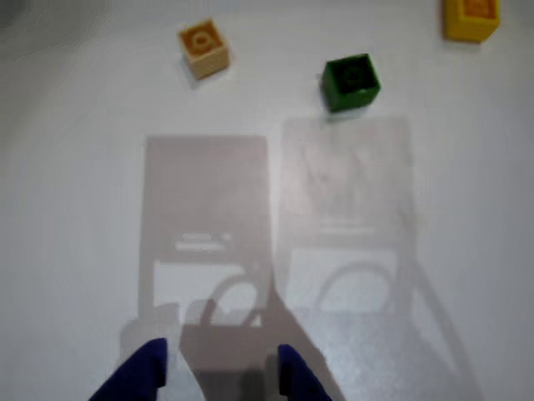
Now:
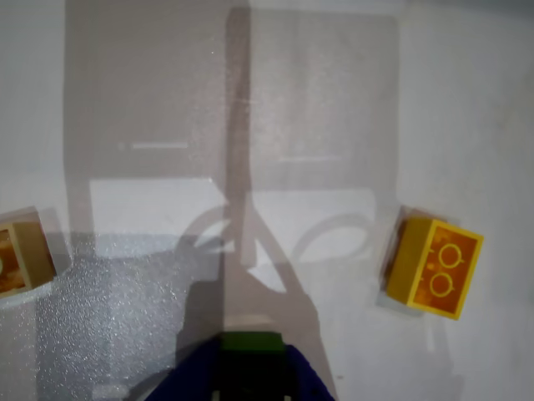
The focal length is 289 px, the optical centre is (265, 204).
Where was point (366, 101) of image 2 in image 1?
out of view
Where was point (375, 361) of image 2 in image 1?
[458, 107]
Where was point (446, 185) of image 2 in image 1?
out of view
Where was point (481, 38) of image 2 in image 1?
out of view
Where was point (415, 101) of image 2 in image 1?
out of view
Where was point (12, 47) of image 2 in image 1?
out of view
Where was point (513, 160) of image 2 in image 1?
out of view
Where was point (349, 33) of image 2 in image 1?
out of view
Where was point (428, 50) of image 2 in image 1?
out of view
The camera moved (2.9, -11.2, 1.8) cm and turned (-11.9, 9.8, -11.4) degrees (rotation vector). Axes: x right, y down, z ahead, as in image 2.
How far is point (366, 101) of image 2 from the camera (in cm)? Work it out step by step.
In image 1: out of view, so can't triangulate
Depth ~ 10.4 cm
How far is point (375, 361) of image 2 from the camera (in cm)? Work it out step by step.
In image 1: (458, 107)
Lens distortion: small
Corrected for the turn = (458, 107) rotated by (11.9, -9.8, 11.4) degrees = (425, 85)
Shift in y = 85 - 361 = -276 px
Pixels from centre = 85 - 204 = -119 px
Depth = (focal length * move down - pixels from centre * move ahead) / shift = (289 * (-11.2) - (-119) * 1.8) / (-276) = (-3236.8 - (-214.2)) / (-276) = -3022.6 / (-276) = 11.0 cm
